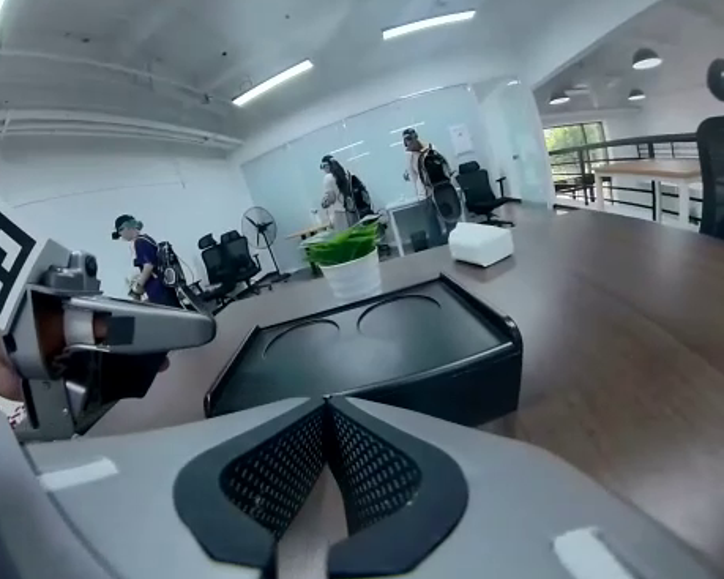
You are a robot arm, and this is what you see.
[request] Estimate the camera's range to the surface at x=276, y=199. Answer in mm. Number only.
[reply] 3958
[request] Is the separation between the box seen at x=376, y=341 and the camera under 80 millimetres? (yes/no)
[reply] no
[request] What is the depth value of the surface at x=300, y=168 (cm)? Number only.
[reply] 372.8
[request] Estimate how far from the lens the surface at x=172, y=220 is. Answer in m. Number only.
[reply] 2.658
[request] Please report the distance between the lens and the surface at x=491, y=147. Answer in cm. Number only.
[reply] 332.0
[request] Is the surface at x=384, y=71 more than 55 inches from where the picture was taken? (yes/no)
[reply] yes
